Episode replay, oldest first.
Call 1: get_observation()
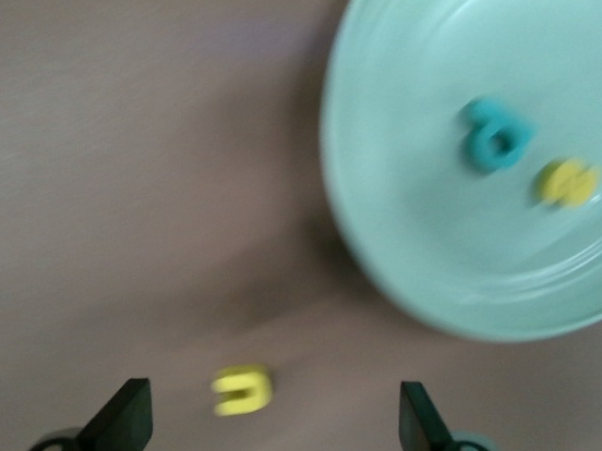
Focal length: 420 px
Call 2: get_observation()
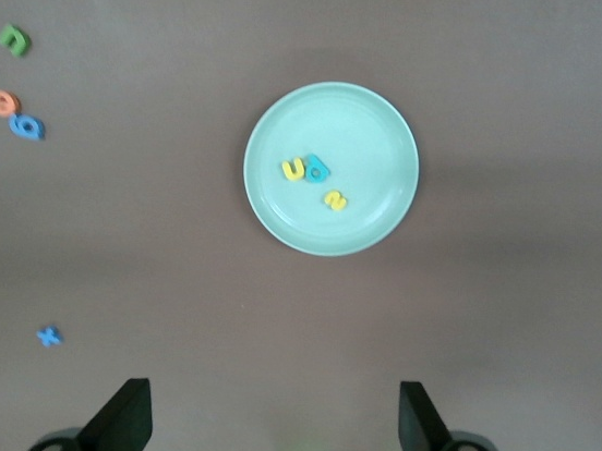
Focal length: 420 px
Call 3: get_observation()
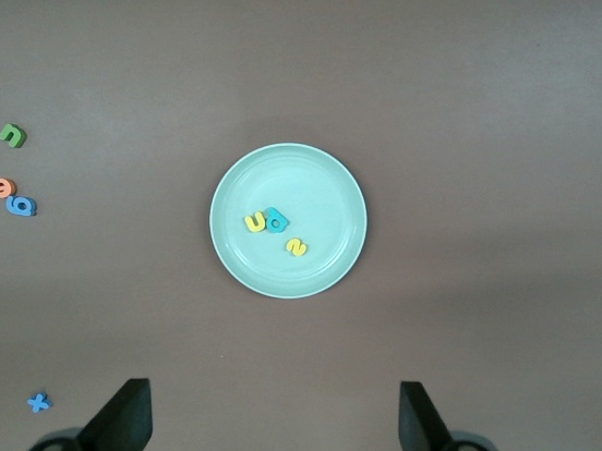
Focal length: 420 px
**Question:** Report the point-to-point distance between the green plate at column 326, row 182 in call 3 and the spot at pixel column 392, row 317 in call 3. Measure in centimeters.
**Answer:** about 20.6 centimeters

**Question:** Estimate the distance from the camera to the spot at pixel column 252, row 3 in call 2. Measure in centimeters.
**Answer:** about 45.1 centimeters

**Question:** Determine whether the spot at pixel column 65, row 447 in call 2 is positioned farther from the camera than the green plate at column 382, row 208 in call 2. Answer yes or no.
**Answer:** no

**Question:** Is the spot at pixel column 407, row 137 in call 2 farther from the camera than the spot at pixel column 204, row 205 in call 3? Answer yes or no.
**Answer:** no

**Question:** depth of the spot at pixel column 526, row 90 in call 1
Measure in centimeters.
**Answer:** about 18.5 centimeters

